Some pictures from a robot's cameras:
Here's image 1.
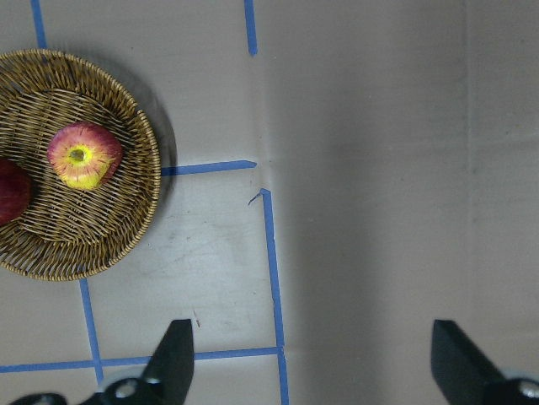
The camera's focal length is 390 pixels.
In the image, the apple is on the left.
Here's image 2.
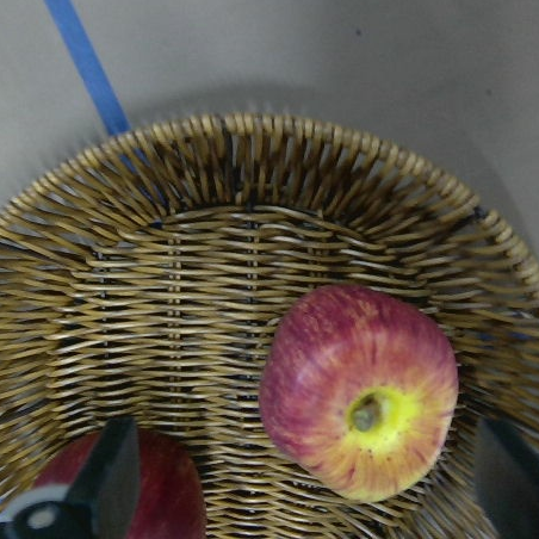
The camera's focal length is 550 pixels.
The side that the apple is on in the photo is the right.
